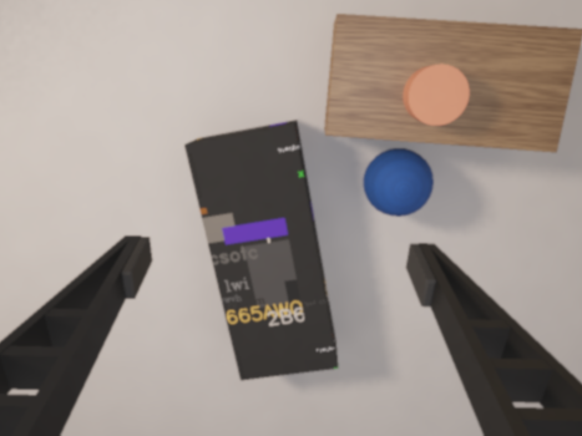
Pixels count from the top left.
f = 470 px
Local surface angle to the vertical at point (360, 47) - 90 deg
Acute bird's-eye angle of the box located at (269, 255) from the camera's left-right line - 80 deg
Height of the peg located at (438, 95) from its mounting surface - 0.8 inches
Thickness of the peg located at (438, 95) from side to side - 1.6 inches
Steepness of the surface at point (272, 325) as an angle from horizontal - 0 deg
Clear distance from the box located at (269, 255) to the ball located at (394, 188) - 1.8 inches
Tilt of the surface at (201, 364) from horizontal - 0 deg
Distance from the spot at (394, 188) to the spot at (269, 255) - 4.5 inches
